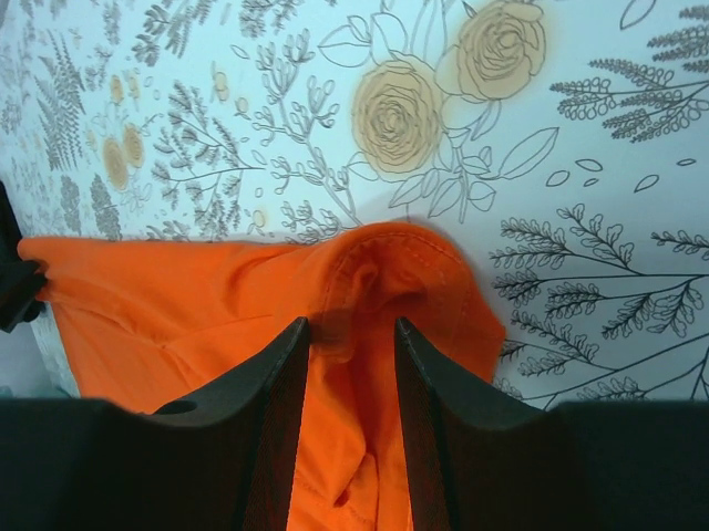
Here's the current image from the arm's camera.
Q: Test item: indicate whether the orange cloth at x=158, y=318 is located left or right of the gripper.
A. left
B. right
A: A. left
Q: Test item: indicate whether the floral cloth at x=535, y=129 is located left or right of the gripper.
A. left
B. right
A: B. right
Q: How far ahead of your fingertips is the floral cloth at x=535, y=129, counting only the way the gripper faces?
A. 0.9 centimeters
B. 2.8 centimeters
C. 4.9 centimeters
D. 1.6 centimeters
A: B. 2.8 centimeters
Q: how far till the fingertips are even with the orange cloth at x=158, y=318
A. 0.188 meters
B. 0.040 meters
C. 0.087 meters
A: C. 0.087 meters
